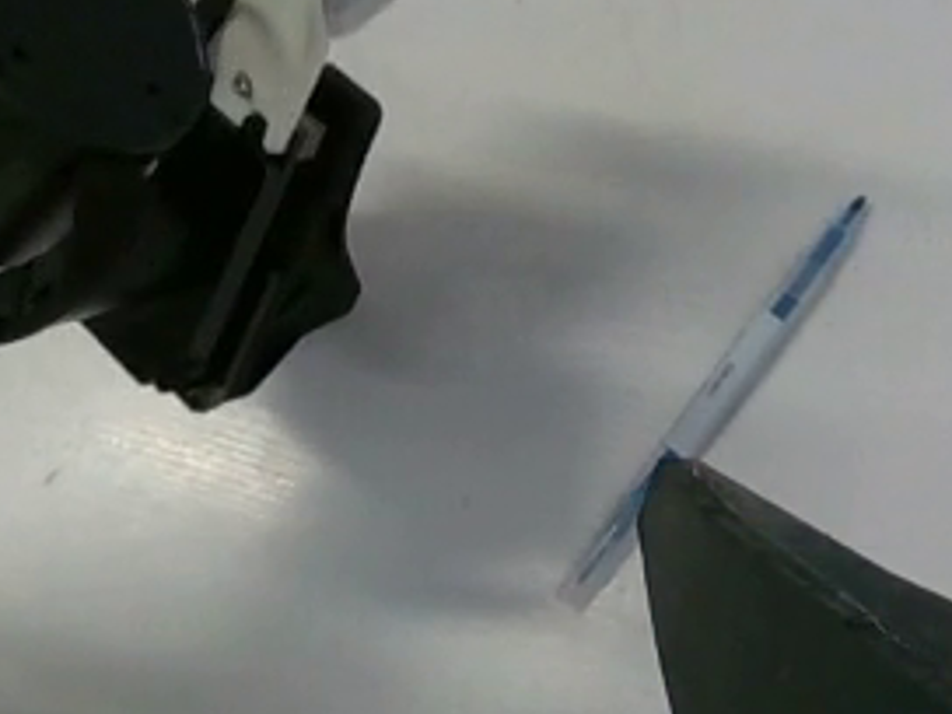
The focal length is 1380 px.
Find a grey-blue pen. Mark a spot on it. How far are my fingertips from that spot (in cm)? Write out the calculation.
Where the fingertips would meet: at (242, 489), depth ≈ 14.9 cm
Grey-blue pen: at (722, 393), depth ≈ 39.3 cm
Forward = object depth − fingertip depth = 39.3 − 14.9 = 24.4 cm
Right of the fingertips ≈ 12.8 cm
Down from the fingertips ≈ 0.4 cm
Straight-line distance = √(forward² + right² + down²) = √(24.4² + 12.8² + 0.4²) = 27.6 cm
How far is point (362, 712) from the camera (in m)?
0.41
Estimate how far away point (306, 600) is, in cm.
42.3
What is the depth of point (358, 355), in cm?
44.2
